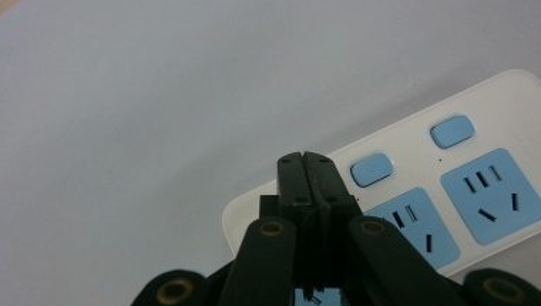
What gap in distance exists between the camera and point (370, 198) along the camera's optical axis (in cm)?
14.0

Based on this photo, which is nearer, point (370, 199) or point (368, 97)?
point (370, 199)

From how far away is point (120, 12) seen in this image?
21.8cm

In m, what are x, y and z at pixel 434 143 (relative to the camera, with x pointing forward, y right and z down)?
(0.142, 0.077, -0.005)

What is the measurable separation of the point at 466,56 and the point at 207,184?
0.575ft

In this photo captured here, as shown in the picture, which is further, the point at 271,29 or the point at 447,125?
the point at 271,29

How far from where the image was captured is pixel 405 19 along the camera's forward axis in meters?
0.196

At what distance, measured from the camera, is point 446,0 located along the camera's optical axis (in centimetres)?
19.7

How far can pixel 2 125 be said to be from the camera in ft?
0.676

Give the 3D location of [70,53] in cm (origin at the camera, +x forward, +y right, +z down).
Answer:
(21.4, -13.7, -6.8)

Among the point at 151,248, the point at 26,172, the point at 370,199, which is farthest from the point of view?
the point at 26,172

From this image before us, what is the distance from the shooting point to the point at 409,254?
0.062 meters

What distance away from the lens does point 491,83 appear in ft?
0.486

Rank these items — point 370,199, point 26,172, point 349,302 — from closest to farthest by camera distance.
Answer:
point 349,302, point 370,199, point 26,172

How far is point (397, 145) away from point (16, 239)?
0.729 ft

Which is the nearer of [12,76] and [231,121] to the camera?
[231,121]

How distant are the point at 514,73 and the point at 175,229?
0.196 metres

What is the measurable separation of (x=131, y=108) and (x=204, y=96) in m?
0.048

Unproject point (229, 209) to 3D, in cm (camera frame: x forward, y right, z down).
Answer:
(14.7, -1.9, 2.7)

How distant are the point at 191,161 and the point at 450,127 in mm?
139

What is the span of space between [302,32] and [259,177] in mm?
98

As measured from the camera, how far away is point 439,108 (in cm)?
14.6

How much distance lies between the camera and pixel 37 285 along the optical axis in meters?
0.178
